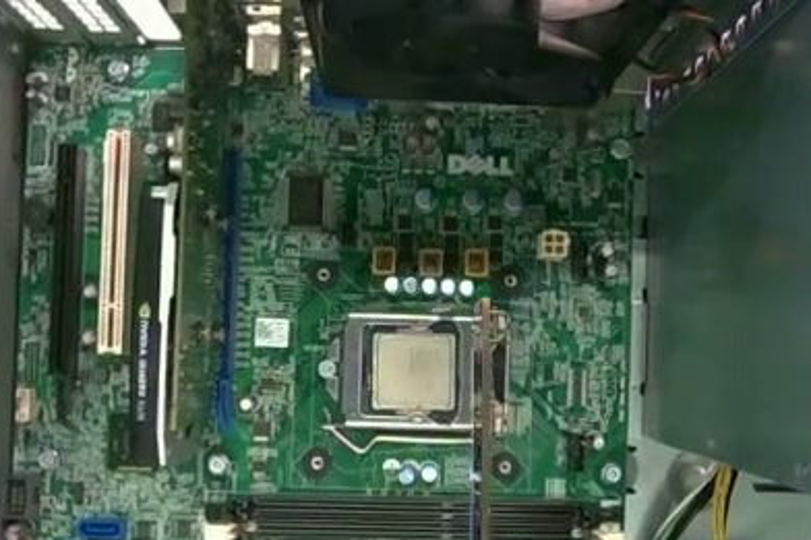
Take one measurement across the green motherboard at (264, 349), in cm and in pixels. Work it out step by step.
Physical span ~ 24.2 cm
Endpoints: (20, 335), (627, 372)
Span in the image = sqrt((627 - 20)**2 + (372 - 335)**2) = 608 px
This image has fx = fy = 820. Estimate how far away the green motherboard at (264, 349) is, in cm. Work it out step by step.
Distance from the camera = focal length * physical span / span in the image = 820 * 24.2 / 608 = 32.6 cm
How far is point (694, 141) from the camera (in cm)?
29.1
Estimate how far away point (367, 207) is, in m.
0.330
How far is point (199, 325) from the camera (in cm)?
27.7
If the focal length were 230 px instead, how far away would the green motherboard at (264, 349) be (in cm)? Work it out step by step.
Distance from the camera = focal length * physical span / span in the image = 230 * 24.2 / 608 = 9.2 cm
